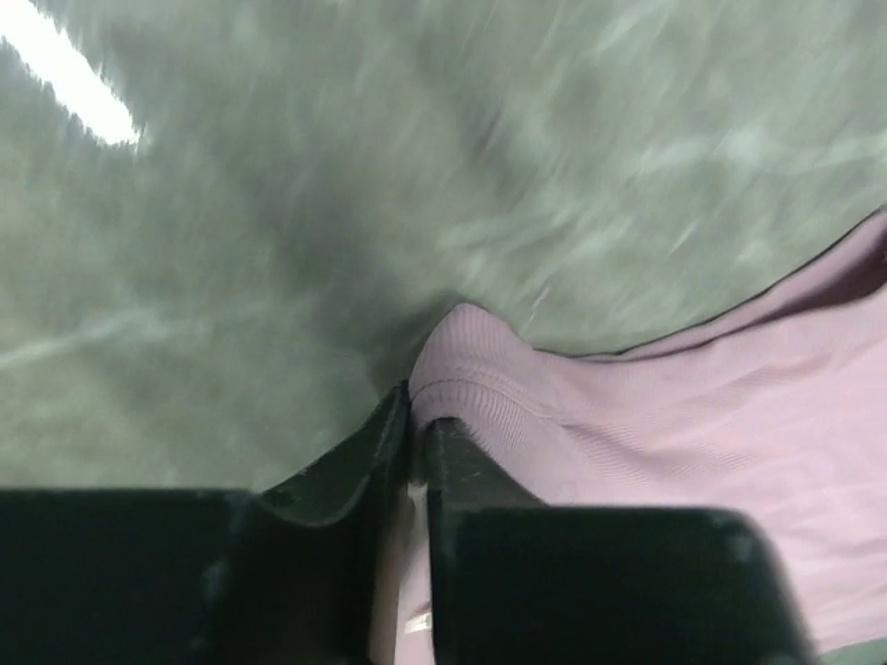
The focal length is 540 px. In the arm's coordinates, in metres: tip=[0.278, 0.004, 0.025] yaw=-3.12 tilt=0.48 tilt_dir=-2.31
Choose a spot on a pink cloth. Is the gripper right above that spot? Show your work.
Pink cloth: pixel (750, 412)
Where the gripper would land: (403, 366)
Error right in the image ≈ 0.145 m
Error up in the image ≈ -0.048 m
Image right, in the arm's axes = (cos(yaw), sin(yaw)) = (cos(-3.12), sin(-3.12)) = (-1.000, -0.022)
Image up, in the arm's axes = (-sin(yaw), cos(yaw)) = (0.022, -1.000)
Move = error right * image right + error up * image up = 0.145 * (-1.000, -0.022) + (-0.048) * (0.022, -1.000) = (-0.146, 0.045) m
Target = tip + move = (0.278, 0.004) + (-0.146, 0.045) = (0.132, 0.049) m
Distance to move = sqrt((-0.146)^2 + 0.045^2) = 0.153 m
Lined up (within 0.02 m)? 0.153 >= 0.02, so no
